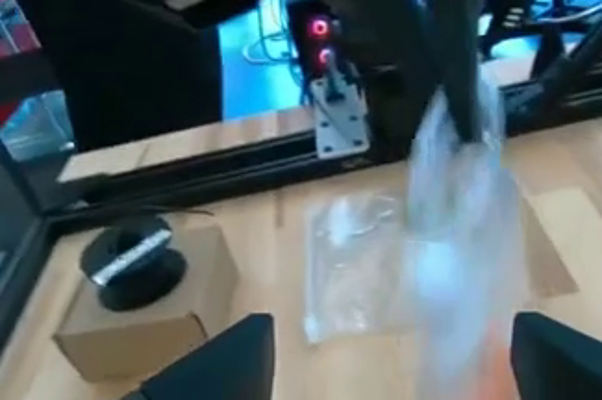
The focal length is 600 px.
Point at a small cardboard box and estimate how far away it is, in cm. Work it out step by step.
Pixel: (121, 345)
Edges: (65, 356), (233, 266)
Size in pixels = sqrt((233 - 65)^2 + (356 - 266)^2) = 191 px
Physical size ≈ 13.8 cm
Depth = focal length * physical size / size in pixels = 600 * 13.8 / 191 = 43.4 cm
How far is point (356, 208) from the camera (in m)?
0.541
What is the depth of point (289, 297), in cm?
47.1
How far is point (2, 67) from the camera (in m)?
1.530
